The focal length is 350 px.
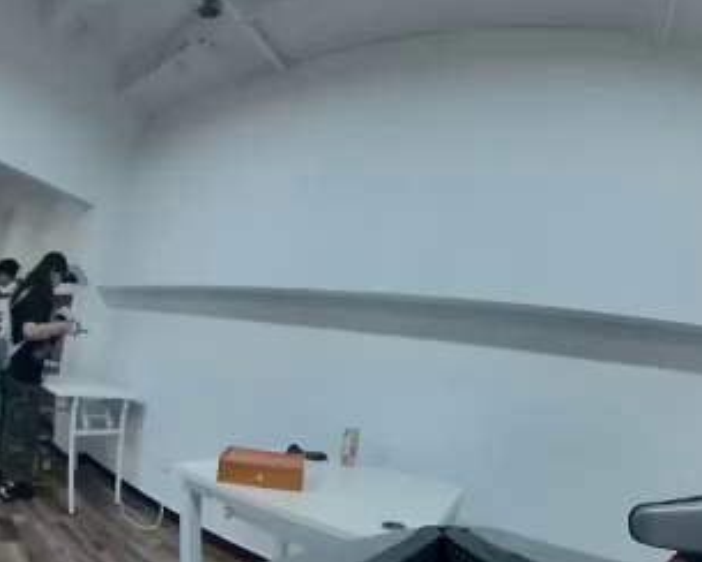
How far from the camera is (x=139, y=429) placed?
7.498ft

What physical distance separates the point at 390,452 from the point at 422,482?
298 millimetres

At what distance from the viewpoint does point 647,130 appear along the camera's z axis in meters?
1.167

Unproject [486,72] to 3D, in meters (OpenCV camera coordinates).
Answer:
(0.637, -1.112, 1.648)

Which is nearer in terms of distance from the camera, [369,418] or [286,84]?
[369,418]

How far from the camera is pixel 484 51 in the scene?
67.19 inches

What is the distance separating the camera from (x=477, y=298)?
4.196ft

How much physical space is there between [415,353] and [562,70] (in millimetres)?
1583

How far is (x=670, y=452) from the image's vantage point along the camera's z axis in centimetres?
85.0

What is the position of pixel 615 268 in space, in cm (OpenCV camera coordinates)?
(96.3, -9.0, 106.4)

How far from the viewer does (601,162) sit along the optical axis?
122.1 cm

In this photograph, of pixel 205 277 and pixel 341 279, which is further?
pixel 205 277

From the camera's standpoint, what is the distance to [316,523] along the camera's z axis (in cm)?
71.2

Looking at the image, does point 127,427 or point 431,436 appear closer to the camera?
point 431,436

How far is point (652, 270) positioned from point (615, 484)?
857mm

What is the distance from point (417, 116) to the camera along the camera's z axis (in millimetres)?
1733

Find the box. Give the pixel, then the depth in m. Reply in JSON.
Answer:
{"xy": [263, 464], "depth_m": 0.926}

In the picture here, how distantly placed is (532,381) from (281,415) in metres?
1.240
